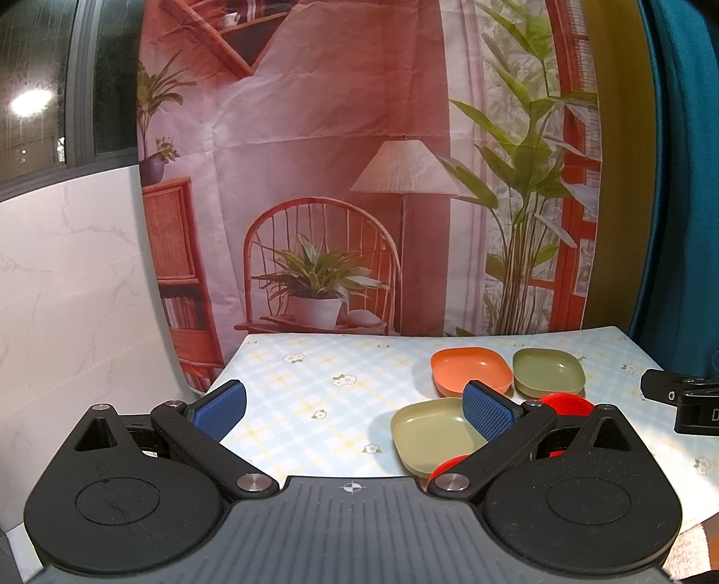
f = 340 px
> what is distance of the marble wall at (68, 292) to the camera
756 millimeters
> Estimate depth: the spot at (139, 154).
725 millimeters
> Who's closer to the camera, the spot at (610, 180) or the pale green plate at (429, 434)?
the pale green plate at (429, 434)
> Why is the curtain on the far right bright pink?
The curtain on the far right isn't pink; it is a teal blue.
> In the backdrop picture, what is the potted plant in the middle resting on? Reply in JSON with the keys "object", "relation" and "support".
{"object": "potted plant", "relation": "on", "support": "red chair"}
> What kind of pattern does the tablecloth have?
It has a pale checked pattern with small flowers scattered over it.
